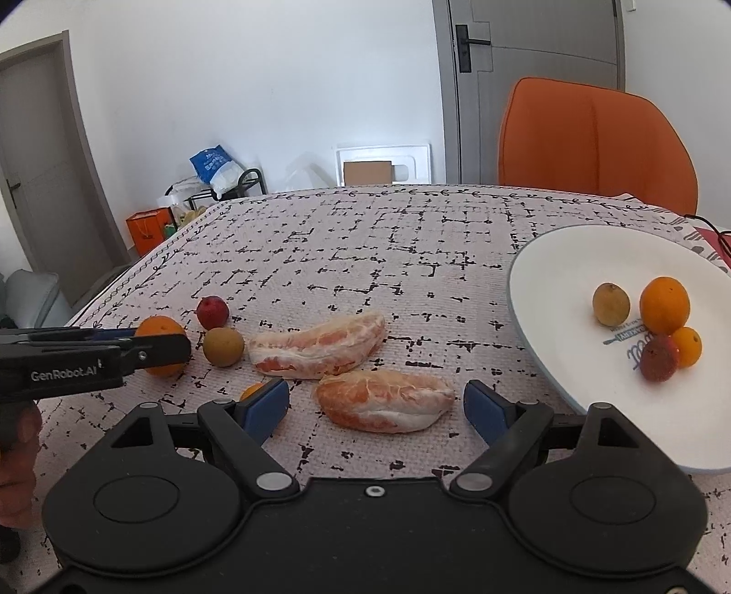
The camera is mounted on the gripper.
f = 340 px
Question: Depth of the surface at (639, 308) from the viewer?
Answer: About 17.2 centimeters

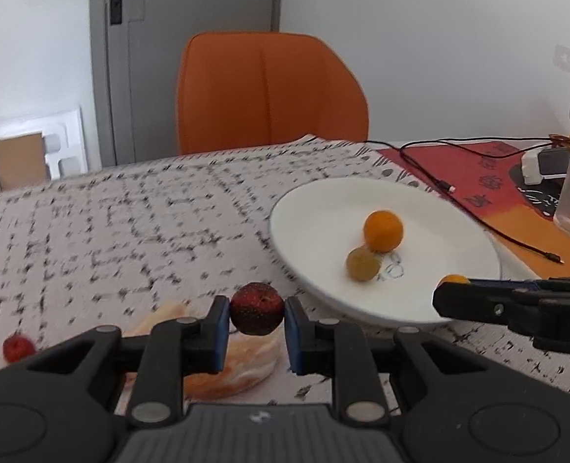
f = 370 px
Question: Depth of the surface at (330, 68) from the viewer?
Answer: About 81.0 centimeters

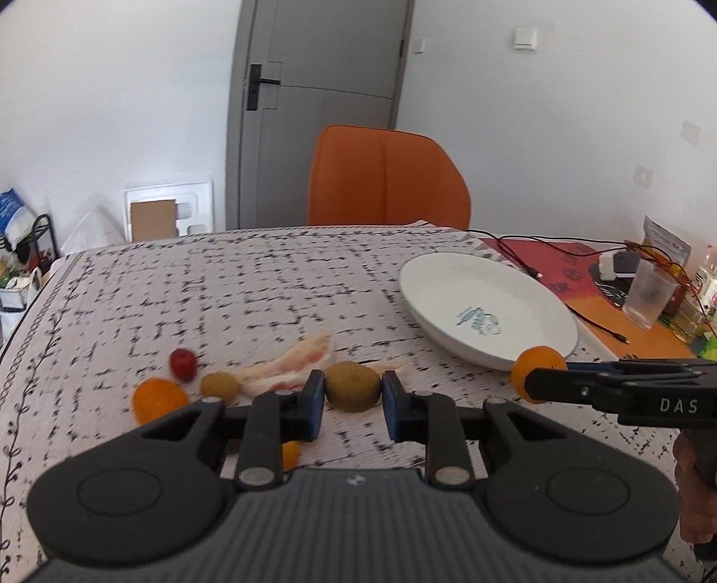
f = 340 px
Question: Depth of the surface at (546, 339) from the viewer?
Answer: About 31.4 centimeters

